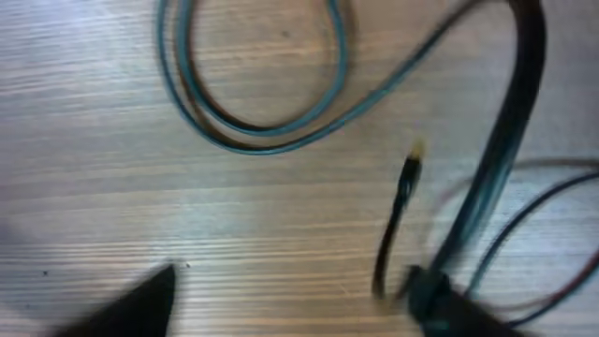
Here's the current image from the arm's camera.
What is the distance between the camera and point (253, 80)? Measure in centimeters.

19.1

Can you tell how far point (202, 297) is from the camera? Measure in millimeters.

275

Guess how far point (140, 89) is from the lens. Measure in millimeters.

196

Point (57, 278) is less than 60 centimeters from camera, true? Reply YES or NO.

YES

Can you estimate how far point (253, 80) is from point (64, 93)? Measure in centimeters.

12.7

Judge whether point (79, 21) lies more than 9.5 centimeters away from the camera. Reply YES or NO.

YES

